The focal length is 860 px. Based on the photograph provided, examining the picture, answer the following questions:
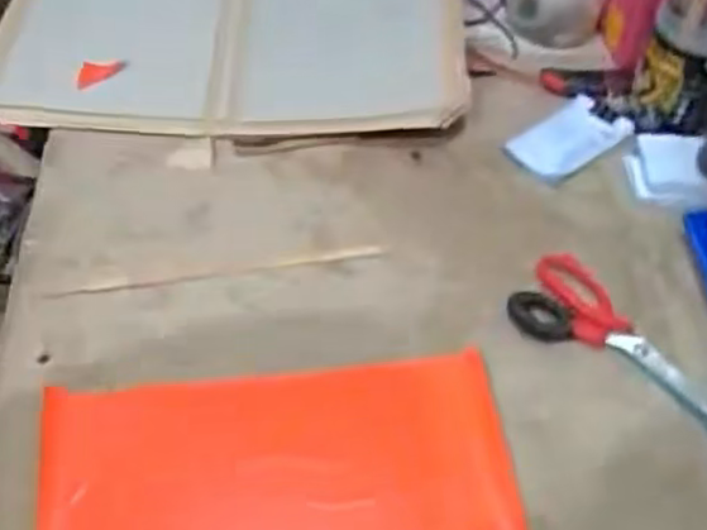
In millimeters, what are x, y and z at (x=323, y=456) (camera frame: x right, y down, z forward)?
(-22, 141, 632)

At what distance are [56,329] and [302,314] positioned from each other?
0.649 ft

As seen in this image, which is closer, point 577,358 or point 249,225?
point 577,358

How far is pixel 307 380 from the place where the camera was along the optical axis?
662 millimetres

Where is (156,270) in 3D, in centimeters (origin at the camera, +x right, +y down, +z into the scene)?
(-17.0, 0.5, 74.9)

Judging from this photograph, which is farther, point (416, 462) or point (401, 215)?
point (401, 215)

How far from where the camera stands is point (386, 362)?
69.6cm

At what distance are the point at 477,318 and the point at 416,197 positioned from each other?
0.150 m

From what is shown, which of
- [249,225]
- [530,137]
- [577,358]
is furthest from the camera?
[530,137]

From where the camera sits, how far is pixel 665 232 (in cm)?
80.3

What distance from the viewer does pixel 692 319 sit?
74.2 centimetres

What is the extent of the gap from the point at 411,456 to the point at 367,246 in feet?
0.696

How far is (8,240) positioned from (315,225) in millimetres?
636

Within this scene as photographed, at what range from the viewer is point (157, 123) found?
874 millimetres

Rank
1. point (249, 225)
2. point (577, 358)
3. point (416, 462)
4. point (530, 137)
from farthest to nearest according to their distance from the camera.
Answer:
point (530, 137)
point (249, 225)
point (577, 358)
point (416, 462)

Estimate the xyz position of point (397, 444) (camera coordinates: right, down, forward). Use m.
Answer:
(0.033, 0.135, 0.641)

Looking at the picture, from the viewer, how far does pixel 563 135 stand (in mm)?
885

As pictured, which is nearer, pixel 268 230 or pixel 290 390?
pixel 290 390

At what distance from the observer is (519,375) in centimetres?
69.5

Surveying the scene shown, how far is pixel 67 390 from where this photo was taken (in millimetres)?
661

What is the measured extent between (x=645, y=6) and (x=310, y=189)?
0.434 m

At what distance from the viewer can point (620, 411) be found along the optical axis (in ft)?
2.230

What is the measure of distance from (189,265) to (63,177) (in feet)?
0.514
